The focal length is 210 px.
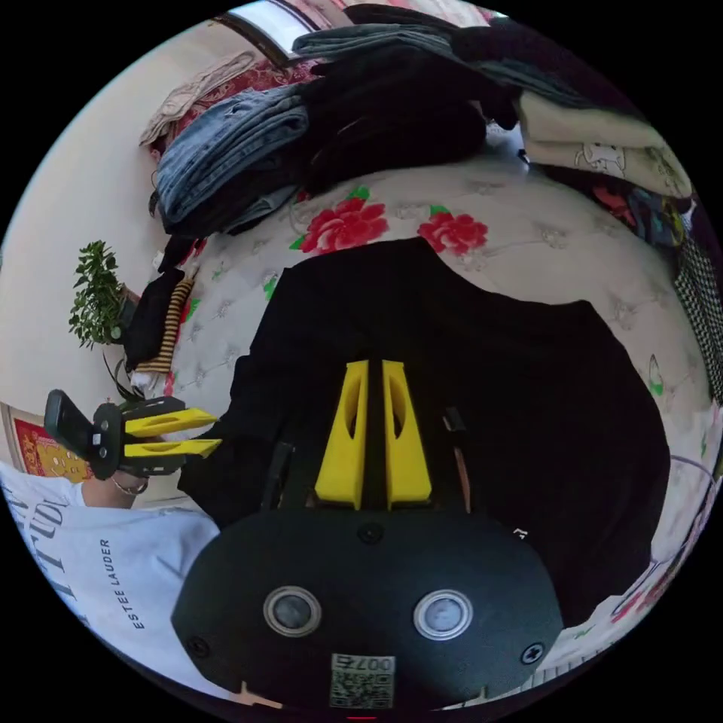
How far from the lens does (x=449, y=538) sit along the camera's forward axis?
1.60 inches

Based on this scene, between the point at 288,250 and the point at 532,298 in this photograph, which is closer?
the point at 532,298

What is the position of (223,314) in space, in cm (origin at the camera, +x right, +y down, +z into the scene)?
(-24.4, -9.4, 31.3)

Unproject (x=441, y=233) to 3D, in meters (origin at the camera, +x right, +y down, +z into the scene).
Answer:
(0.090, -0.155, 0.203)

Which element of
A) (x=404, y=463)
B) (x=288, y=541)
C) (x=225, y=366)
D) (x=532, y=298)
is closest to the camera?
(x=288, y=541)

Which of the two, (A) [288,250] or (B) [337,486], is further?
(A) [288,250]

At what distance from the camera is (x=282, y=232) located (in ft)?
1.005

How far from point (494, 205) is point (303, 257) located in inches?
10.50

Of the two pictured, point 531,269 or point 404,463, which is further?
point 531,269

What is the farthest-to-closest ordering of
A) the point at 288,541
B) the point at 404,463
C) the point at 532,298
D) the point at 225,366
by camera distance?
the point at 225,366 > the point at 532,298 > the point at 404,463 > the point at 288,541

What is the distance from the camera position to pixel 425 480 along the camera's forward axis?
2.41 inches

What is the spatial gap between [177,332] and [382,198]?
52.2cm

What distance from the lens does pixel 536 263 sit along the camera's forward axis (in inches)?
6.22

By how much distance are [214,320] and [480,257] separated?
418 mm

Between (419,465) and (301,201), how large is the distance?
0.447m

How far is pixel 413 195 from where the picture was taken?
230 mm

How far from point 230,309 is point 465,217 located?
372 millimetres

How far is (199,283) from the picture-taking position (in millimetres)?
391

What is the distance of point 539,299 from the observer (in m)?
0.152

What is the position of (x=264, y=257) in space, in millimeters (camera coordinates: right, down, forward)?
(-167, -188, 306)

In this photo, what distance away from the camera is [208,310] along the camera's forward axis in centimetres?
34.1

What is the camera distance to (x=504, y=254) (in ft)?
0.566

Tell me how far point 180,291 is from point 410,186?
0.545 m
